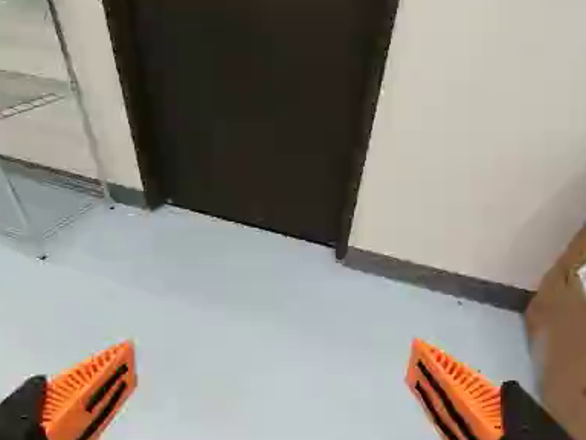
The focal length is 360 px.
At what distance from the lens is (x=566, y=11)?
0.940m

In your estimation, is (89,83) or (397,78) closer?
(397,78)

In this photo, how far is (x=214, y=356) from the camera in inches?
42.09

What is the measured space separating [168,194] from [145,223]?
0.196 metres

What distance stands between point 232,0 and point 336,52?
376 mm

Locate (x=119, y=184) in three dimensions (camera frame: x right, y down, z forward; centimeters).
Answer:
(-85.3, -17.5, 175.3)

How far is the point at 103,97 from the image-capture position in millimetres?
1512

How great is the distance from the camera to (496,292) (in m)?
1.329

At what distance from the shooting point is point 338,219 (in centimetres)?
150.7

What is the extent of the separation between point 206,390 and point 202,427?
4.20 inches

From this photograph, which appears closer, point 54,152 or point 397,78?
point 397,78

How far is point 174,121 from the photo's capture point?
1.549 m

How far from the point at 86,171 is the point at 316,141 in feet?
3.909

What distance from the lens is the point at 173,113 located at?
1.533 meters

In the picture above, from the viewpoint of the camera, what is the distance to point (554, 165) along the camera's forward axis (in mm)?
1094

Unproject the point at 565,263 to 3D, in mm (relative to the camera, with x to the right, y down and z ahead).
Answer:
(812, 135, 1145)

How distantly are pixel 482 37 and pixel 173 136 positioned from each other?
3.774 feet

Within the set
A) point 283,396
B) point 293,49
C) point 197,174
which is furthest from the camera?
point 197,174

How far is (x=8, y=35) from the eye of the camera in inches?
57.88

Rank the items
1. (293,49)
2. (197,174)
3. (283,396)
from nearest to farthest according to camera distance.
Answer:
1. (283,396)
2. (293,49)
3. (197,174)

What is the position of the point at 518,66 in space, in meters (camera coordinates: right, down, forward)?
(0.561, -0.379, 1.019)

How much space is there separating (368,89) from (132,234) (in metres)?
1.117

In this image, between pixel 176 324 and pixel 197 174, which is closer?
pixel 176 324
